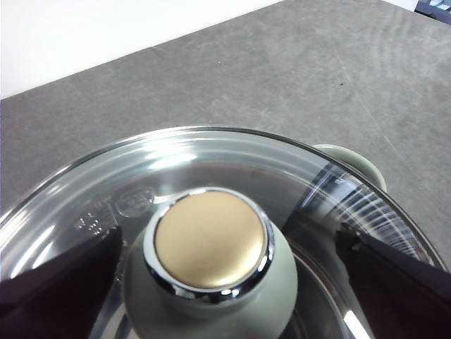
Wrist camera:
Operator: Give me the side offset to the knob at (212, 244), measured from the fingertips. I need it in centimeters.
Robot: 0.6 cm left
